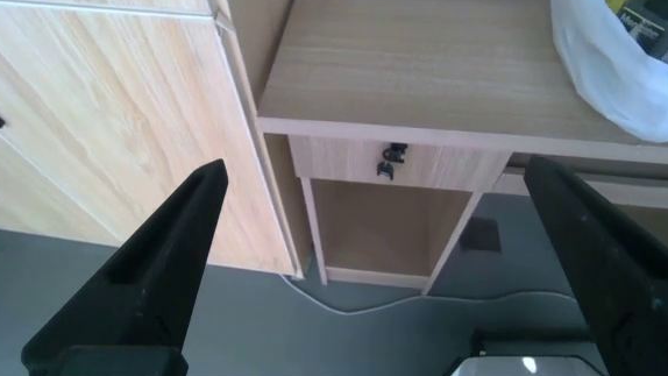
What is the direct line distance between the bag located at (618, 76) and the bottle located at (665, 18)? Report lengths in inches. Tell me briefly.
~3.2 inches
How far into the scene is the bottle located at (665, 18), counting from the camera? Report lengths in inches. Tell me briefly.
The depth is 15.9 inches.
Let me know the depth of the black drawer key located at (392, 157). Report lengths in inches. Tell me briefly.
The camera is 19.5 inches from the black drawer key located at (392, 157).
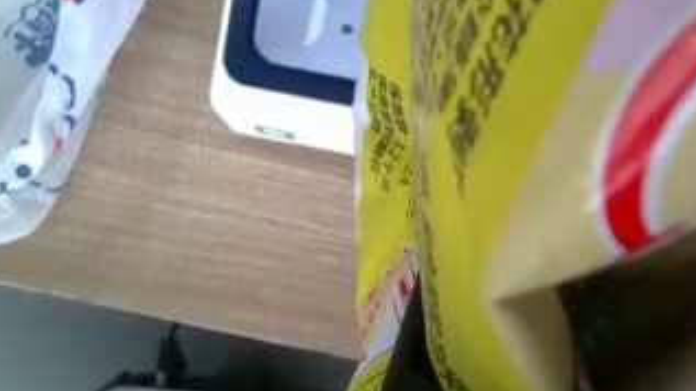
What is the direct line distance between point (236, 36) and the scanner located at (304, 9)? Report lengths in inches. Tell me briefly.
~1.2 inches
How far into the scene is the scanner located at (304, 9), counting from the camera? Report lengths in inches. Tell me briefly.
The depth is 12.3 inches.
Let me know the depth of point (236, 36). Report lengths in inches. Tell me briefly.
The camera is 12.4 inches from point (236, 36).
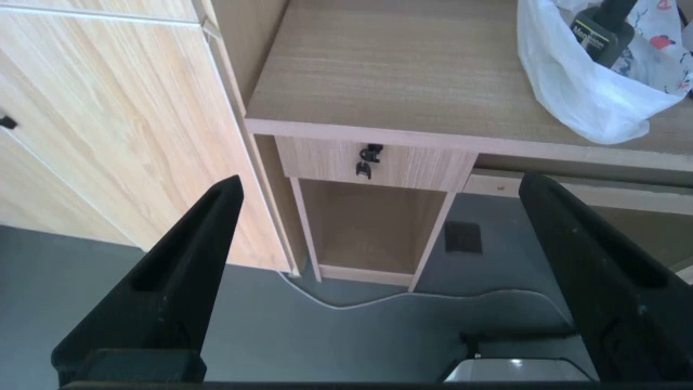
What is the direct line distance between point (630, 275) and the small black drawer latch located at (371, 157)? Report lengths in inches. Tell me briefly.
~16.7 inches
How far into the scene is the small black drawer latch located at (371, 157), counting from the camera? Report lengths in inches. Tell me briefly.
The depth is 19.9 inches.
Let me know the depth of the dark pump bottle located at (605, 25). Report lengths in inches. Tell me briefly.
The camera is 16.5 inches from the dark pump bottle located at (605, 25).
